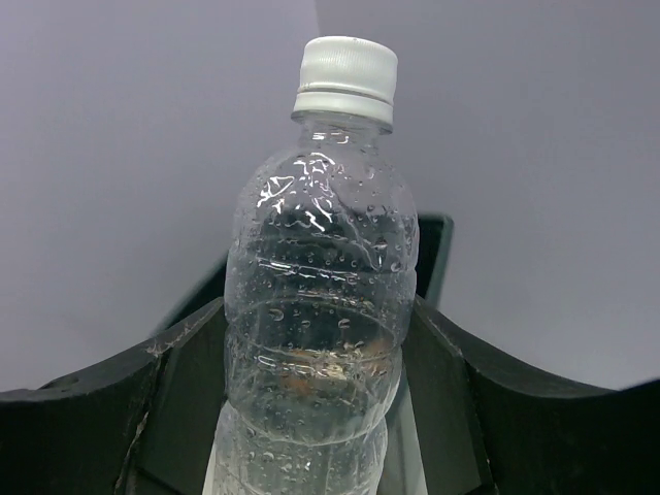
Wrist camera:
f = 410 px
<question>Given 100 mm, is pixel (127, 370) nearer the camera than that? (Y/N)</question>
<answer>Y.</answer>
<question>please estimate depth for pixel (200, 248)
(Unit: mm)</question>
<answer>Somewhere near 674 mm.</answer>
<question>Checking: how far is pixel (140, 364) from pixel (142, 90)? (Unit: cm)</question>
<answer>55.4 cm or so.</answer>
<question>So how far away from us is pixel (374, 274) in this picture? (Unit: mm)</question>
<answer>Approximately 115 mm.</answer>
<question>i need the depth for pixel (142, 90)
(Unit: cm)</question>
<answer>About 53.9 cm from the camera.</answer>
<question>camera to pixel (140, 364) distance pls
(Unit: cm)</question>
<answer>Close to 8.5 cm.</answer>
